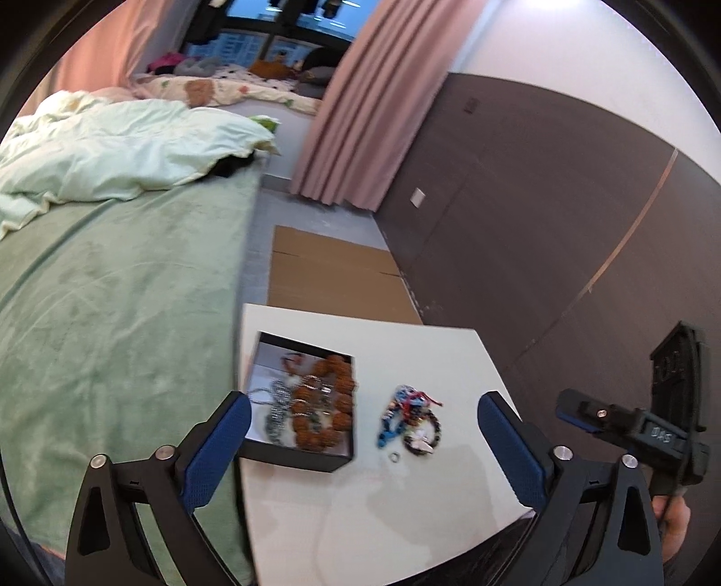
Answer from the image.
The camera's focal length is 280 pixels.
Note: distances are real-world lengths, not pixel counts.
The estimated distance from the spot at pixel column 132, row 221 to the spot at pixel column 374, row 522 is 0.59 meters.
From the camera's viewpoint, the closer of the spot at pixel column 374, row 522 and the spot at pixel column 132, row 221 is the spot at pixel column 374, row 522.
From the viewpoint of this photo, the spot at pixel column 218, row 418 is 0.08 meters away.
Looking at the spot at pixel column 492, row 532 and the spot at pixel column 534, row 254, the camera sits closer to the spot at pixel column 492, row 532.
The image puts the spot at pixel column 375, row 360 at a depth of 0.39 meters.
The distance from the camera to the spot at pixel column 148, row 436 is 0.19 meters.
Straight-line distance, the spot at pixel column 375, row 360 to the spot at pixel column 492, row 532: 0.30 meters.
